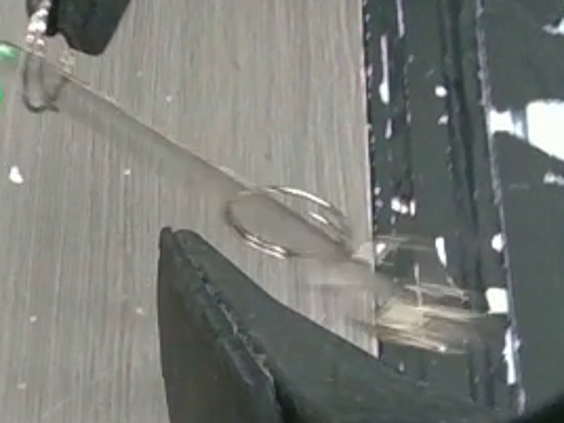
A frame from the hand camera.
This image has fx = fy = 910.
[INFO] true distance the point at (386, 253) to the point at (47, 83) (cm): 21
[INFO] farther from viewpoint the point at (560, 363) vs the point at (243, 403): point at (560, 363)
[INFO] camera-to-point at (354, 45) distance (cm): 53
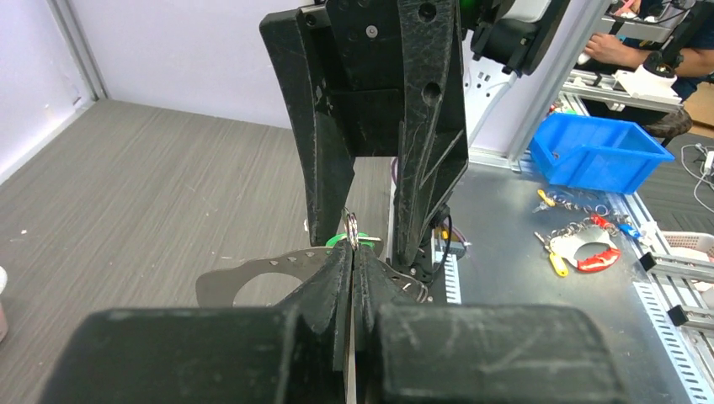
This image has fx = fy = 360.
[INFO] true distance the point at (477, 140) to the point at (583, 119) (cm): 25
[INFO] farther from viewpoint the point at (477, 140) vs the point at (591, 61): point at (591, 61)
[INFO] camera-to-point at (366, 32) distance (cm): 17
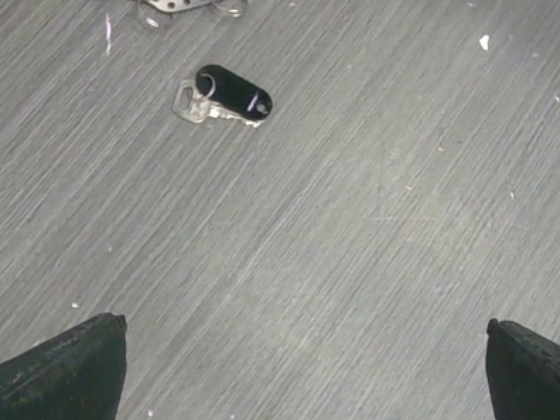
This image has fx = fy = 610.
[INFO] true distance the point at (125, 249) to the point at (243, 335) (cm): 8
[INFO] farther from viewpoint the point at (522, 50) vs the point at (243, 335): point at (522, 50)
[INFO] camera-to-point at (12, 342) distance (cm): 33
